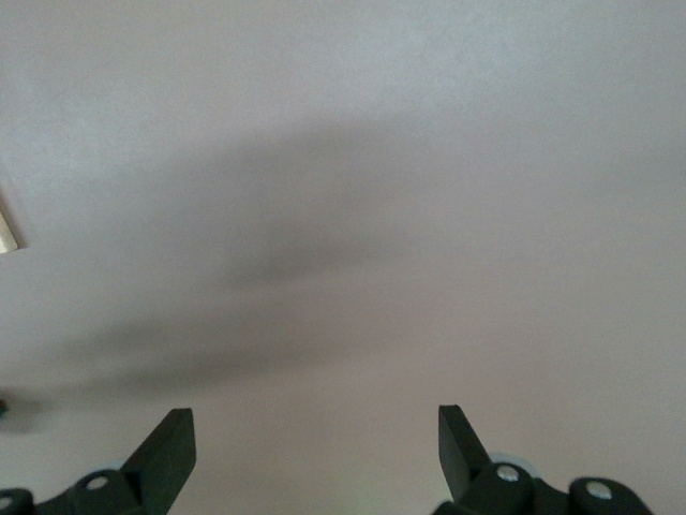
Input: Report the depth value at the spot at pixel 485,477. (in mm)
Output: It's roughly 103 millimeters from the lens.
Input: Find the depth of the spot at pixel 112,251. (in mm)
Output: The spot at pixel 112,251 sits about 491 millimeters away.
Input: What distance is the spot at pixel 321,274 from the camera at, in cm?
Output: 48.6 centimeters or so.
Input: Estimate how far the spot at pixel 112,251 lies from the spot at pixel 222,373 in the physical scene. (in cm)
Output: Just about 20.6 centimeters.
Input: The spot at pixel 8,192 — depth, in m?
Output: Maybe 0.470 meters.
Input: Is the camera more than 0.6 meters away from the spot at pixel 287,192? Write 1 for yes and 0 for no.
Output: 0
